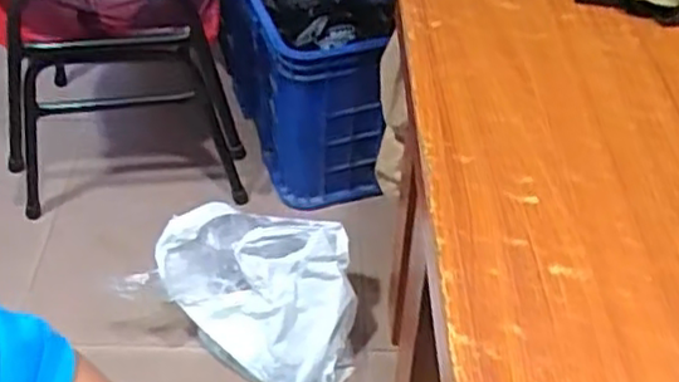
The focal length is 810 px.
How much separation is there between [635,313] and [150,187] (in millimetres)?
1018

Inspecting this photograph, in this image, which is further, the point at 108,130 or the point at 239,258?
the point at 108,130

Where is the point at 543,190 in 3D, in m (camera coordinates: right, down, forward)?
(0.129, -0.001, 0.524)

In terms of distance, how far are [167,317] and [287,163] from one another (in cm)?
38.6

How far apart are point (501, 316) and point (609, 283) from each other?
2.65 inches

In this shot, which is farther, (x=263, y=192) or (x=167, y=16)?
(x=263, y=192)

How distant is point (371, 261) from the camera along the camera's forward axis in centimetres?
124.5

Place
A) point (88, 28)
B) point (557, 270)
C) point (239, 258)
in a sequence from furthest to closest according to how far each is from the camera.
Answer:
point (88, 28), point (239, 258), point (557, 270)

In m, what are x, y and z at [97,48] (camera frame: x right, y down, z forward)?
(-0.335, -0.197, 1.088)

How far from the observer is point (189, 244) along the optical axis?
1.093m

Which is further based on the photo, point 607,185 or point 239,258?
point 239,258

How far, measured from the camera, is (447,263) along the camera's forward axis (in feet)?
1.566

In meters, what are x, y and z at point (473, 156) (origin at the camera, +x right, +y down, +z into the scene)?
(0.088, -0.023, 0.546)

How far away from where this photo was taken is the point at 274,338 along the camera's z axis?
1.068m

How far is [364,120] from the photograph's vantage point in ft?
4.160

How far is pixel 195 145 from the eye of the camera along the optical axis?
135.5cm

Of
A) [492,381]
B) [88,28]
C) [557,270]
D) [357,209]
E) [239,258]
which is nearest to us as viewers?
[492,381]

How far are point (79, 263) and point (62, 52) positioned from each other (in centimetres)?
42.0

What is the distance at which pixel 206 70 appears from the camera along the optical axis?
3.786 ft

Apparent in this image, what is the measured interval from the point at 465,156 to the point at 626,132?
0.389 ft

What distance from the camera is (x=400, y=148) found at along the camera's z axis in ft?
3.601

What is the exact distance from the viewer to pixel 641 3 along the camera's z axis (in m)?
0.675

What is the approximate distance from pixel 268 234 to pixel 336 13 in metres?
0.486
